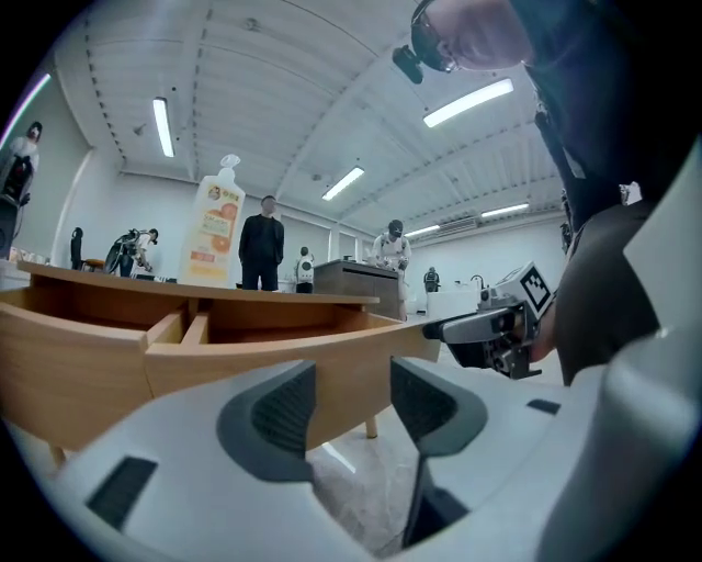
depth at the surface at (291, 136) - 81.9 inches
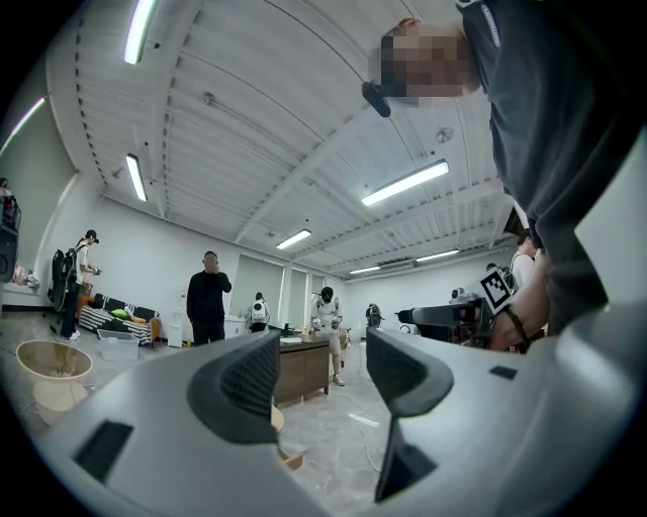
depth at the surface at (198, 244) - 127.4 inches
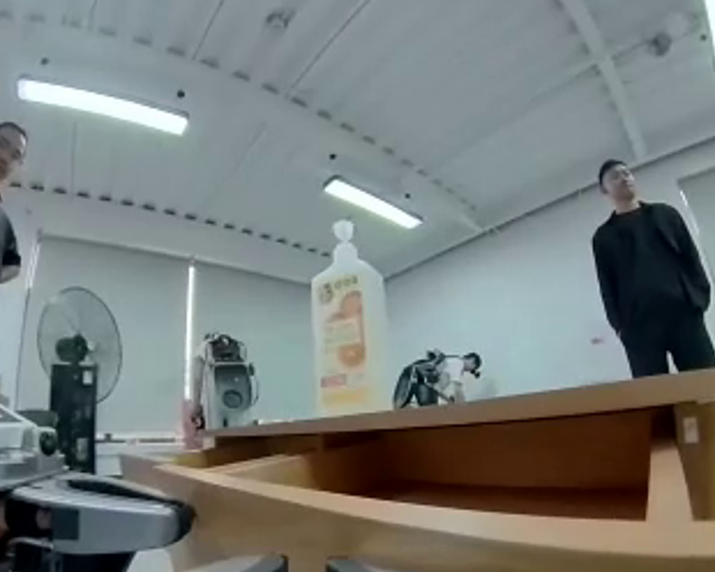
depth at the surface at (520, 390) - 139.7 inches
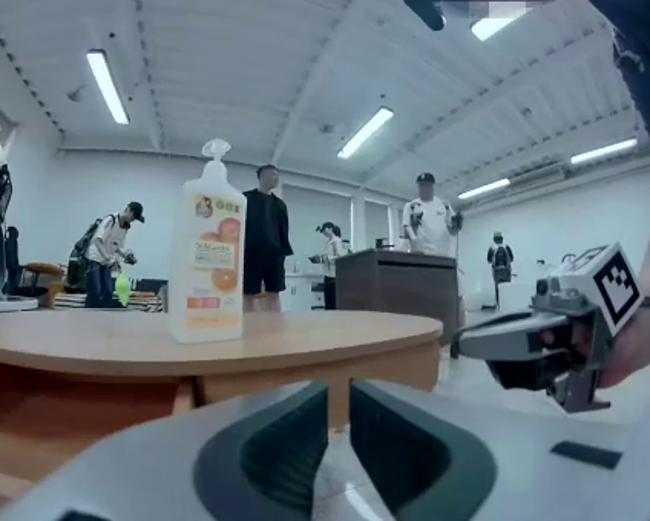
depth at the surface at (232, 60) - 77.3 inches
